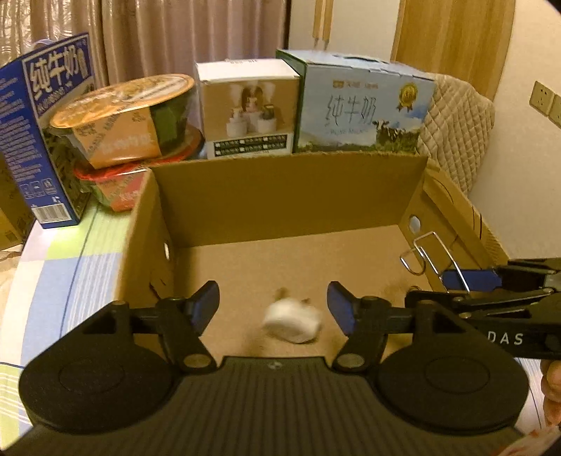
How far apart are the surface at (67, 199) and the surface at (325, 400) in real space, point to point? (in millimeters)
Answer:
417 mm
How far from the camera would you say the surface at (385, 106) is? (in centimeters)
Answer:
37.0 cm
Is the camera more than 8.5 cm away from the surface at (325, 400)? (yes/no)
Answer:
no
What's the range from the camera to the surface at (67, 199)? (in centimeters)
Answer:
30.2 cm
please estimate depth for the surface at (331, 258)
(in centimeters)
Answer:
32.7 cm
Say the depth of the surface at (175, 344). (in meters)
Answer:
0.067 m
